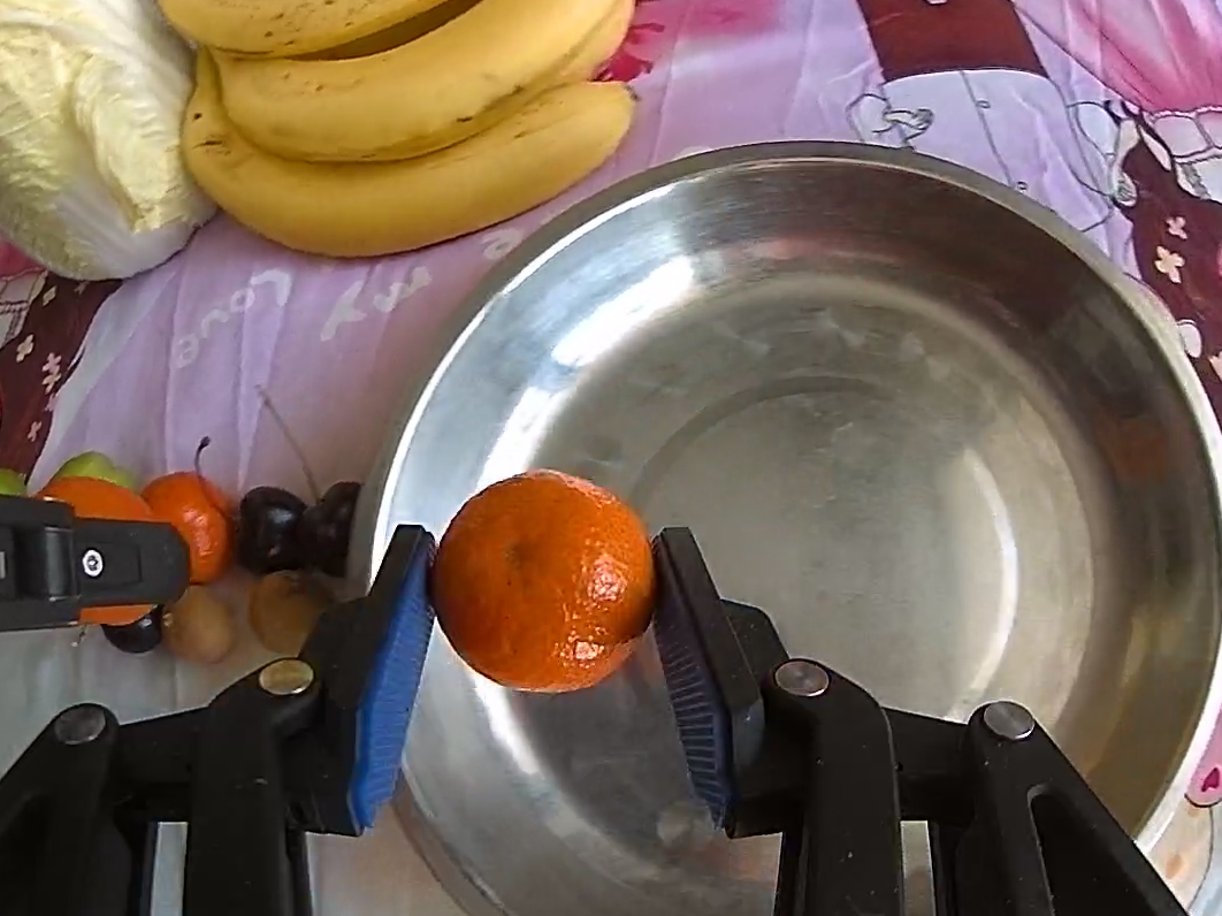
Tell me how wide the mandarin located at (543,572) is. Answer in millimeters. Digits only. -> 36
which one is more distant the steel bowl or the cartoon-print cloth -> cartoon-print cloth
So how far away from us is the mandarin located at (543,572) in this picture? Answer in millimeters. Digits only. -> 103
